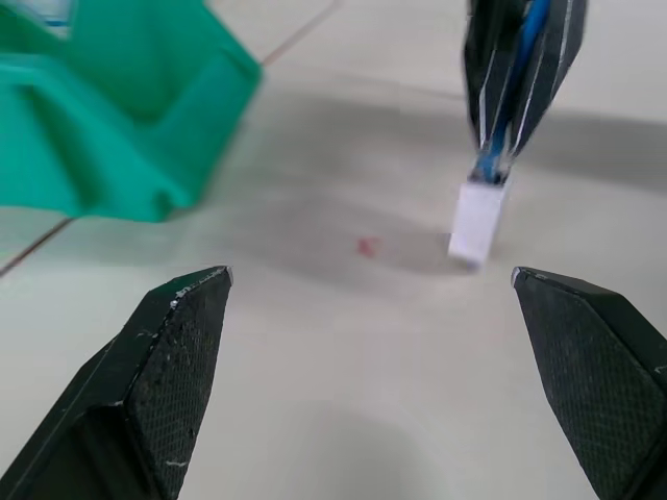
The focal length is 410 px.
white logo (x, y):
Not in this picture.
